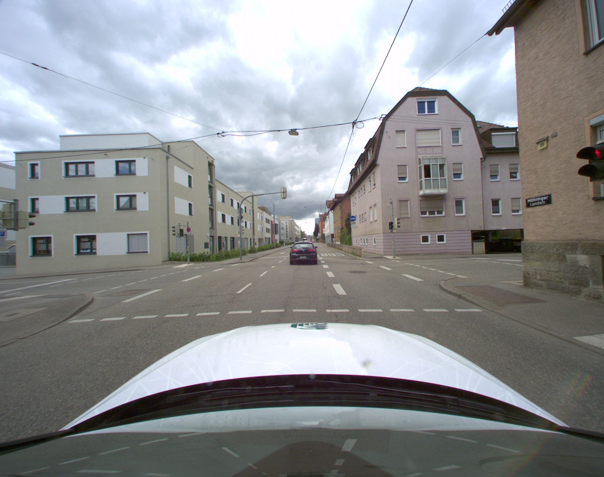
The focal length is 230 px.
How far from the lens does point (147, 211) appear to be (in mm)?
18529

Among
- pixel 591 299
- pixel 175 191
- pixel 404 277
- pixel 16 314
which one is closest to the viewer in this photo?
pixel 591 299

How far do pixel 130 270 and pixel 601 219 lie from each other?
2221cm

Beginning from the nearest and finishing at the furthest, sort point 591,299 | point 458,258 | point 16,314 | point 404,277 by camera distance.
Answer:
1. point 591,299
2. point 16,314
3. point 404,277
4. point 458,258

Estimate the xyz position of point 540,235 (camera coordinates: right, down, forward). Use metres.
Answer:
(5.94, -0.05, 5.73)

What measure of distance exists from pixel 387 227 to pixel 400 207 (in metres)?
1.84

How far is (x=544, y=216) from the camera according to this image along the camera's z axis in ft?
18.4

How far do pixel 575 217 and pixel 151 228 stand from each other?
22959mm

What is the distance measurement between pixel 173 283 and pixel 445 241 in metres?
18.9

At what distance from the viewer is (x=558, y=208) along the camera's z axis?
528cm

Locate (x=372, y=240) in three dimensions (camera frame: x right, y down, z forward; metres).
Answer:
(6.21, 0.30, 21.07)

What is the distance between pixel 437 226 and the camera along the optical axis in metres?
18.1

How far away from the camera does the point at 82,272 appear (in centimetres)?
1771

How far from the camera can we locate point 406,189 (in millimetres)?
18192

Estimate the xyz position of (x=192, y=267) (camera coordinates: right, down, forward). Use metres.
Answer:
(-8.25, 2.13, 16.38)

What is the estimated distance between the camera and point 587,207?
4731 millimetres

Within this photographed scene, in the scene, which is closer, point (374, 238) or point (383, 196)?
point (383, 196)

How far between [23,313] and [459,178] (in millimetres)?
24661

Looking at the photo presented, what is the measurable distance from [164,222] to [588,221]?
899 inches

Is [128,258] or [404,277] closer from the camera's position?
[404,277]

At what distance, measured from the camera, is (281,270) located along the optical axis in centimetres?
1130

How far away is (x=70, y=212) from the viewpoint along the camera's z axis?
18.6m

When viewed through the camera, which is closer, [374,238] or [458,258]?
[458,258]
